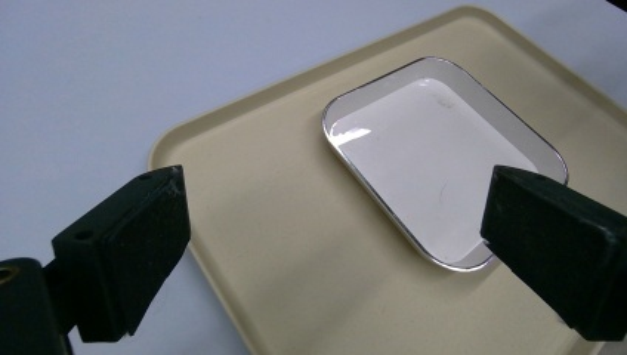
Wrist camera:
**Question:** The tray located at [274, 222]: more than 330 mm from the lens or not?
[a] Yes
[b] No
**Answer:** [b] No

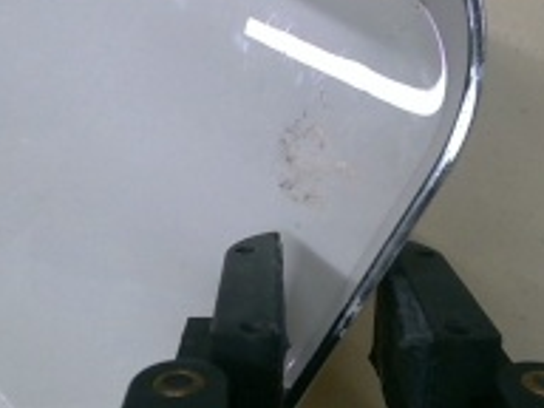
**Question:** The dish located at [103, 154]: more than 80 mm from the lens or not?
[a] No
[b] Yes
**Answer:** [b] Yes

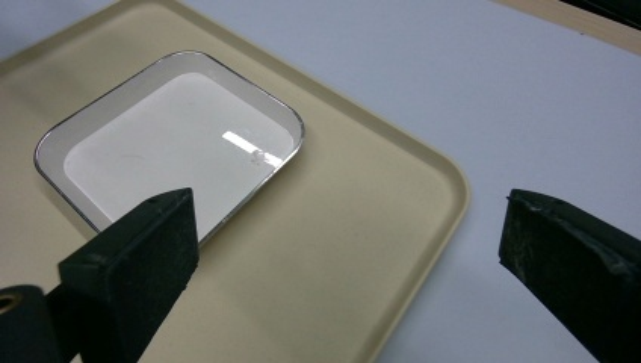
**Question:** The dish located at [167, 136]: more than 140 mm from the lens or not?
[a] No
[b] Yes
**Answer:** [b] Yes

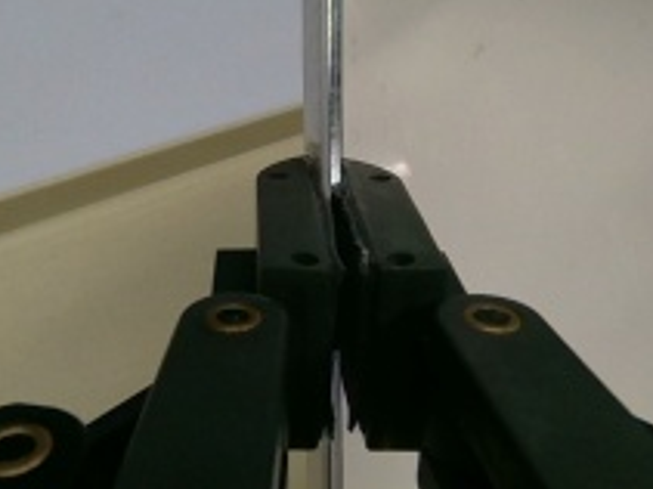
**Question:** The dish located at [552, 125]: more than 90 mm from the lens or not?
[a] No
[b] Yes
**Answer:** [b] Yes

